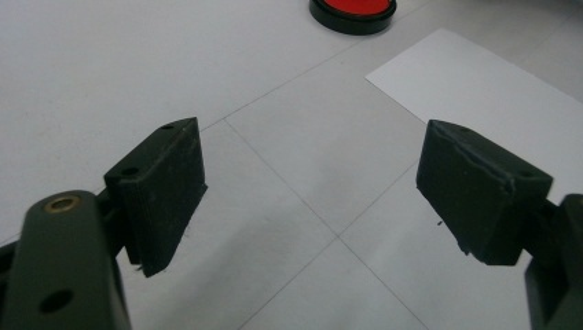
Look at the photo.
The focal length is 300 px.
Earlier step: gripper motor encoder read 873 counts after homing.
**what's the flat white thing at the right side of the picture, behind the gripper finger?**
It looks like a sheet of white paper.

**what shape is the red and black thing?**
round, like a disc

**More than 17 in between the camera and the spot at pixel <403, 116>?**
no

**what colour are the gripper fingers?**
black or very dark grey

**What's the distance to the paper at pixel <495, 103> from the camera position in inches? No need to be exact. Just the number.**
8

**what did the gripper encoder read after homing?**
It read 873 counts.

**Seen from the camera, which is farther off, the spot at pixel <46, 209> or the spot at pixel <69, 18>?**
spot at pixel <69, 18>

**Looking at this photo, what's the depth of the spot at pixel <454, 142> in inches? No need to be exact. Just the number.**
3

